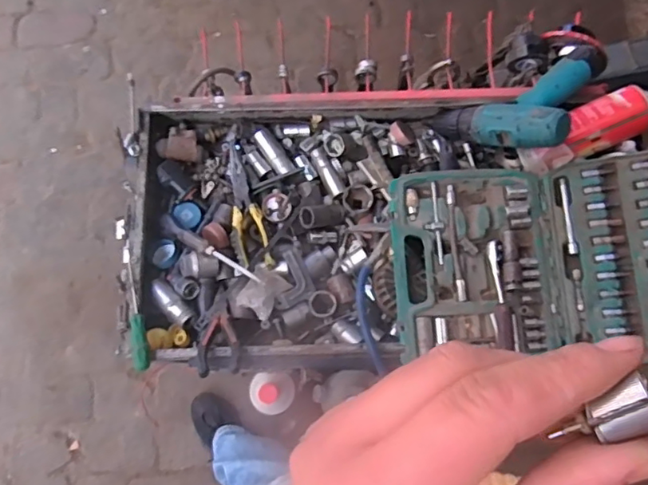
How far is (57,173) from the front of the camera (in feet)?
5.029

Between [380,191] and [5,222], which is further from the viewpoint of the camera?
[5,222]

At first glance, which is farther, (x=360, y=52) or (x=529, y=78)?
(x=360, y=52)

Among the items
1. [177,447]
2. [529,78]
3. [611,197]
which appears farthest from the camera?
[177,447]

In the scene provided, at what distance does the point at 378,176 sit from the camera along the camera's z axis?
74.2 cm

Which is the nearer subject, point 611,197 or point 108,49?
point 611,197

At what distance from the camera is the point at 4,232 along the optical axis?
1513 millimetres

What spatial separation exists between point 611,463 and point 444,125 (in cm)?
68.2

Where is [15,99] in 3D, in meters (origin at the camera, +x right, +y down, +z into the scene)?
(-0.902, -0.419, 1.628)

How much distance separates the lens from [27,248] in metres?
1.502

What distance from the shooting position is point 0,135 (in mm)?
1558

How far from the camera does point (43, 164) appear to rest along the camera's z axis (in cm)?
152.4

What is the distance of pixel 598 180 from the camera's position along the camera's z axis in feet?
2.258

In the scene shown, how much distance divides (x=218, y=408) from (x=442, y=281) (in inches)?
33.57

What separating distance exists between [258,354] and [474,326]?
0.877 ft

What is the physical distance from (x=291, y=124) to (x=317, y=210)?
0.470 feet

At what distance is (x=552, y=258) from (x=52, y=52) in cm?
157.2

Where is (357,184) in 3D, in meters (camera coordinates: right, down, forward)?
(0.047, -0.080, 0.768)

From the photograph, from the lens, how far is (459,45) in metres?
1.651

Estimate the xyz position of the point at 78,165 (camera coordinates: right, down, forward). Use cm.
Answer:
(-67.8, -21.3, 153.9)

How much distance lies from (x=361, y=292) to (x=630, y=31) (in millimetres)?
1360

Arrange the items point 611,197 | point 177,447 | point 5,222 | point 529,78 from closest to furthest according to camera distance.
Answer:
point 611,197
point 529,78
point 177,447
point 5,222

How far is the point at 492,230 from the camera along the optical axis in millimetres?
704
